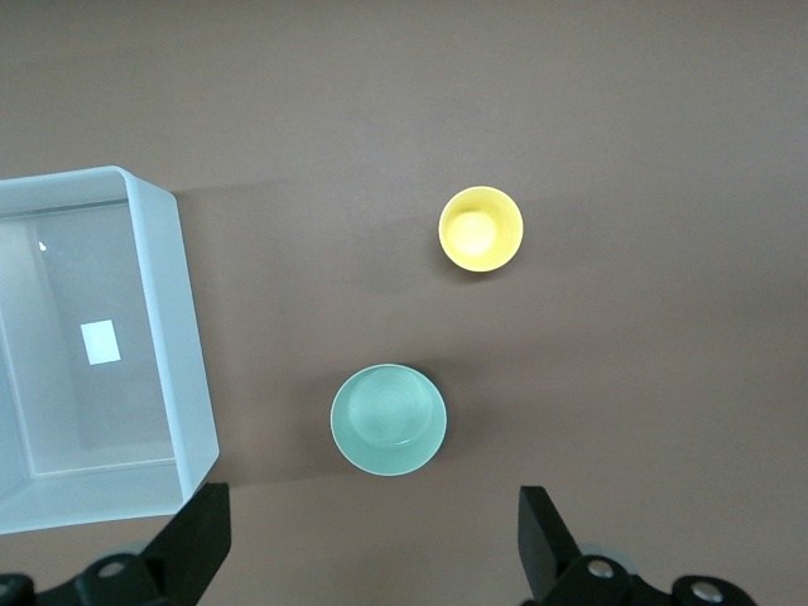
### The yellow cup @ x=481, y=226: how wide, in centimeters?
8.4 cm

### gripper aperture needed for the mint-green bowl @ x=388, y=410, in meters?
0.120 m

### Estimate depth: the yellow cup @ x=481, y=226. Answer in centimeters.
52.2 cm

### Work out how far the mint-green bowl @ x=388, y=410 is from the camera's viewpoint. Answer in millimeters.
553 mm

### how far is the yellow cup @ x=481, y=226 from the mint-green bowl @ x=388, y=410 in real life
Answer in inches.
9.0 in

